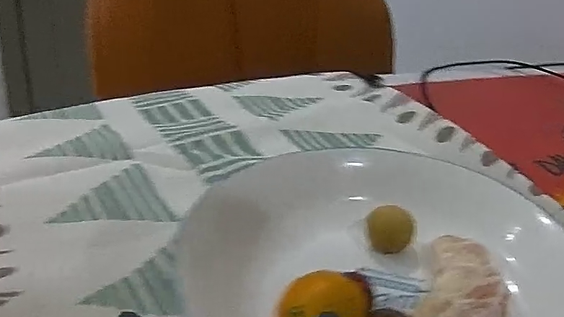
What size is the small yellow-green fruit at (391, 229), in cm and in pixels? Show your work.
True size ~ 2.7 cm
Edge pixels: (388, 204), (394, 253)
Size in pixels = sqrt((394 - 388)**2 + (253 - 204)**2) = 49 px
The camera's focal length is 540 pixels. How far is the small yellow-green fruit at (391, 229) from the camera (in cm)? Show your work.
Distance = focal length * true size / size in pixels = 540 * 2.7 / 49 = 29.8 cm
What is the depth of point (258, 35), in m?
0.773
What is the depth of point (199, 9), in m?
0.710
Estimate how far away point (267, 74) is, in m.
0.792
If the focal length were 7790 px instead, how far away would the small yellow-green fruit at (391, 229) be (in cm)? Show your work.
Distance = focal length * true size / size in pixels = 7790 * 2.7 / 49 = 429.2 cm
